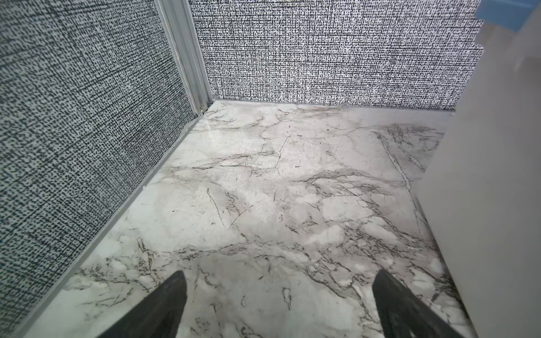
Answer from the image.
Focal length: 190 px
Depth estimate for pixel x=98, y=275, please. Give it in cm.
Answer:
18.3 centimetres.
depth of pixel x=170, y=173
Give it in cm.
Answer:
27.3 centimetres.
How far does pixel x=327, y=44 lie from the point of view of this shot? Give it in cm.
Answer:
37.6 centimetres.
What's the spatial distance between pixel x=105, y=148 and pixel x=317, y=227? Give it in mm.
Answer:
316 millimetres.
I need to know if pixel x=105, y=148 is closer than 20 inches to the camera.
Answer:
Yep.
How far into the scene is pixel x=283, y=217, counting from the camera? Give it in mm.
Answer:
219 millimetres.
